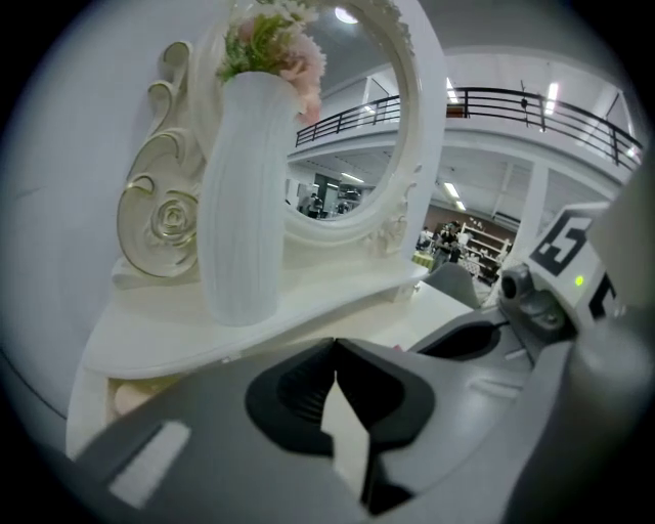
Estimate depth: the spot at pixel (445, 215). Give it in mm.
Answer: Approximately 4479mm.
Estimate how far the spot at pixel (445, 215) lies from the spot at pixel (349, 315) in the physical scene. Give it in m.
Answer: They're about 5.930m apart.
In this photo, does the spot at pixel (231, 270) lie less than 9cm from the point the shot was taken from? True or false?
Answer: false
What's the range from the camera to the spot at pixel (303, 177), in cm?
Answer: It's about 479.8cm away.
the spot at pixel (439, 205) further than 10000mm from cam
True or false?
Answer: false
